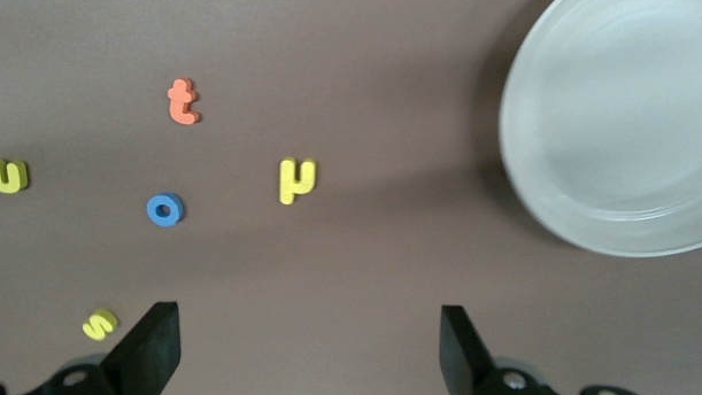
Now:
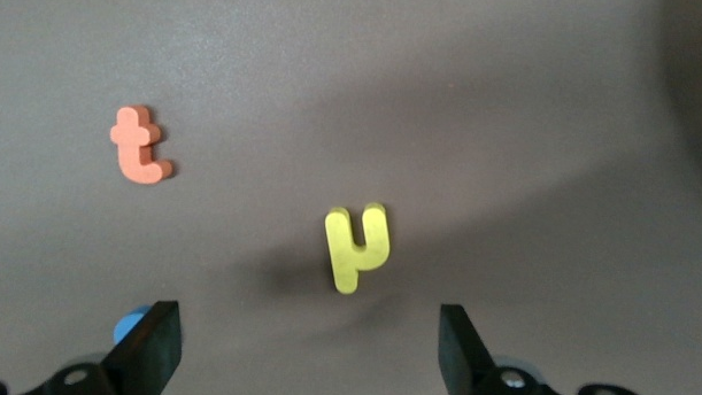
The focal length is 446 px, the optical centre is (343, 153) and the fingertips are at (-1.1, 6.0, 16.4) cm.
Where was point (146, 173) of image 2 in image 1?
[185, 118]
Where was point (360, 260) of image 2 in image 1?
[296, 188]
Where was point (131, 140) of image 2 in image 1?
[179, 98]
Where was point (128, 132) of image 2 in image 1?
[178, 93]
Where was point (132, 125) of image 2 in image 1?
[181, 90]
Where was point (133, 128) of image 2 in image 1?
[182, 91]
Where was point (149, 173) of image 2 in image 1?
[187, 119]
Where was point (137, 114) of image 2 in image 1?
[185, 83]
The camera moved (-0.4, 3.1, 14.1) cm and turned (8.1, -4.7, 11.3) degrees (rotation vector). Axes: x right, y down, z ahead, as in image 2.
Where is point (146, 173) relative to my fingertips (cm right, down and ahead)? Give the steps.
In image 1: (185, 118)
Lens distortion: small
With the camera's turn undone = (185, 118) rotated by (-8.1, 4.7, -11.3) degrees = (227, 208)
Disparity in x = 227 - 146 = 81 px
Pixels from centre = 227 - 343 = -116 px
Depth = (focal length * move right - pixels from centre * move ahead) / disparity = (446 * (-0.4) - (-116) * 14.1) / 81 = (-178.4 - (-1635.6)) / 81 = 1457.2 / 81 = 18.0 cm
Right of the camera = (x - centre x) * depth / focal length = (146 - 343) * 18.0 / 446 = -8.0 cm
Down from the camera = (y - centre y) * depth / focal length = (173 - 153) * 18.0 / 446 = 0.8 cm
Offset = (right, down, depth) - fingertips = (-8.0, 0.8, 18.0) - (-1.1, 6.0, 16.4) = (-6.9, -5.2, 1.6) cm
Would closing now pinch that exact spot? no
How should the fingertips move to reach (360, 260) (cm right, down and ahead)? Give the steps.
In image 1: (296, 188)
Lens distortion: small, but the shift is too small to rely on once the turn is undone
Depth ~ 17.4 cm
Right of the camera = (x - centre x) * depth / focal length = (360 - 343) * 17.4 / 446 = 0.7 cm
Down from the camera = (y - centre y) * depth / focal length = (260 - 153) * 17.4 / 446 = 4.2 cm
Offset = (right, down, depth) - fingertips = (0.7, 4.2, 17.4) - (-1.1, 6.0, 16.4) = (1.8, -1.8, 1.0) cm
Would closing now pinch that exact spot? maybe
